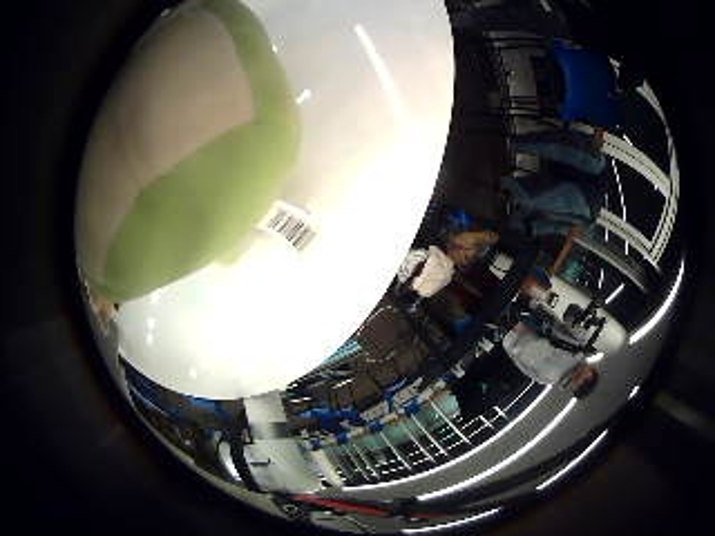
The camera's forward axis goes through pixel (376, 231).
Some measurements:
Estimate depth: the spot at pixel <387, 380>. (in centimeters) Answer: 271.9 centimetres
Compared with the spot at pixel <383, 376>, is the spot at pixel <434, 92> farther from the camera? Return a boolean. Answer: false
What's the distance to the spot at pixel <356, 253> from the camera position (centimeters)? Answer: 16.6 centimetres
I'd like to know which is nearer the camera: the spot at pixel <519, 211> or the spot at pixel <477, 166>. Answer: the spot at pixel <519, 211>
